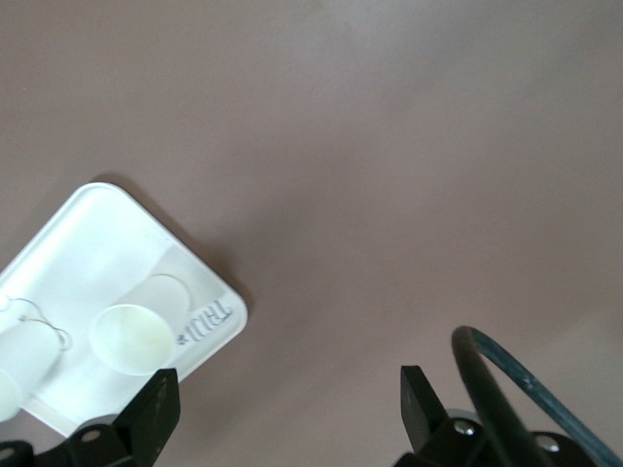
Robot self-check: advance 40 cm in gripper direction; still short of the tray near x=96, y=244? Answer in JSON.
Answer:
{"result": false}
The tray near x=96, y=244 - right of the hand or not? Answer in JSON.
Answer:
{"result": false}
